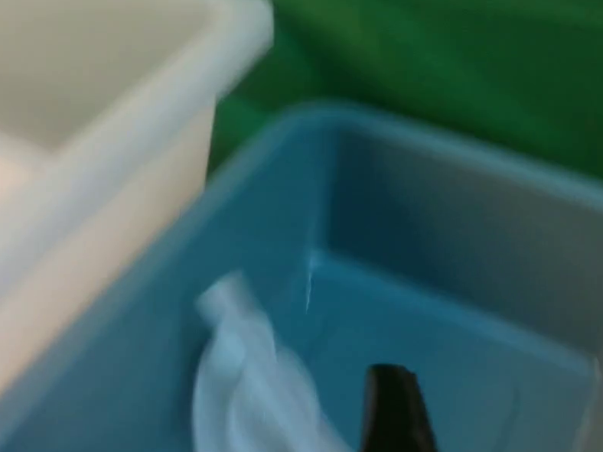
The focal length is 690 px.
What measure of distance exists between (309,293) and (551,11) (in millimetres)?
178

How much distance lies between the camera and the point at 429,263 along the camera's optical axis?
1.230ft

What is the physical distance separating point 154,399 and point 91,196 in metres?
0.105

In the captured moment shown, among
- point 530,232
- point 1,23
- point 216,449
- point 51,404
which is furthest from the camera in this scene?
point 1,23

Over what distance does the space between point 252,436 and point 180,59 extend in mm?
160

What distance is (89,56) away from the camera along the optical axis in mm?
378

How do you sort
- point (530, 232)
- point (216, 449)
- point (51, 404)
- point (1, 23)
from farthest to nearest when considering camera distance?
point (1, 23), point (530, 232), point (216, 449), point (51, 404)

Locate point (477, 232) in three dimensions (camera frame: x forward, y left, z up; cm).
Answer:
(35.2, -8.8, -0.4)

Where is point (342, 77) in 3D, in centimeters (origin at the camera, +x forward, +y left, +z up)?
(36.3, -2.1, 7.7)

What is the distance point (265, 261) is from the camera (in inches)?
13.45

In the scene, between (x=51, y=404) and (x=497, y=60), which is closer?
(x=51, y=404)

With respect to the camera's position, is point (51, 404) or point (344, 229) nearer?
point (51, 404)

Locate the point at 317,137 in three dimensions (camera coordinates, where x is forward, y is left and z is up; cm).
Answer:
(34.3, -0.8, 4.4)

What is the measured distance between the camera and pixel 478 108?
341 millimetres

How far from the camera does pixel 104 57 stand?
0.374 meters

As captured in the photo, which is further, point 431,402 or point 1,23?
point 1,23

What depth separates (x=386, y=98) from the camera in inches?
14.11

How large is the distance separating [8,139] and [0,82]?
4.1 cm

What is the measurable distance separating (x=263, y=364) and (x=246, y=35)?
0.145m

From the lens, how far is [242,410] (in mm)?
298

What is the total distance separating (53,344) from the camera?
0.789ft

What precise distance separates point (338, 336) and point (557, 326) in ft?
0.364

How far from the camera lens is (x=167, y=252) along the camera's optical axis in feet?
0.893
